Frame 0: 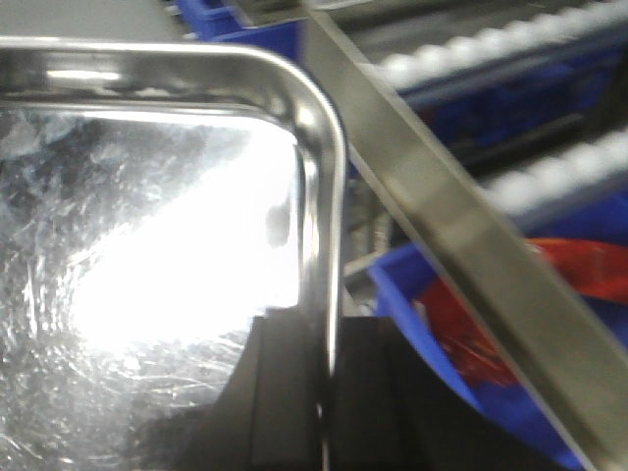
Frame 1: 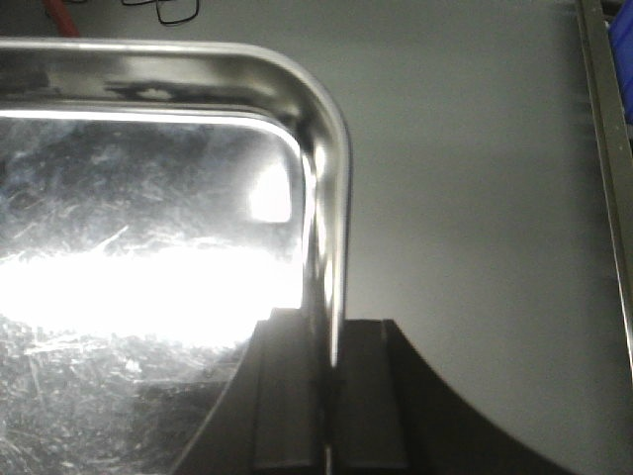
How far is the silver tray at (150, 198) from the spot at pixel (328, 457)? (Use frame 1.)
The real-world distance between the silver tray at (150, 198) and the spot at pixel (328, 457) is approximately 10.8 cm.
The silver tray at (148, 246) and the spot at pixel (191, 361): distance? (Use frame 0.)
The distance of the silver tray at (148, 246) from the spot at pixel (191, 361) is about 3.8 cm.
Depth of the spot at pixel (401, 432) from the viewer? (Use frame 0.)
The camera sees the spot at pixel (401, 432) at a depth of 7.9 cm.
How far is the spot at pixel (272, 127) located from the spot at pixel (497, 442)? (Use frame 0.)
The spot at pixel (497, 442) lies at a distance from the spot at pixel (272, 127) of about 12.2 cm.
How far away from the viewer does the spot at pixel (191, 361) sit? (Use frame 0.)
The estimated depth of the spot at pixel (191, 361) from the camera is 15.1 cm.
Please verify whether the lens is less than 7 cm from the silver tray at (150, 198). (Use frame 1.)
no
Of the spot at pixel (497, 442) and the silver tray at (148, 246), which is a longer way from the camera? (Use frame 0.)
Of the spot at pixel (497, 442) and the silver tray at (148, 246), the more distant from the viewpoint is the silver tray at (148, 246).
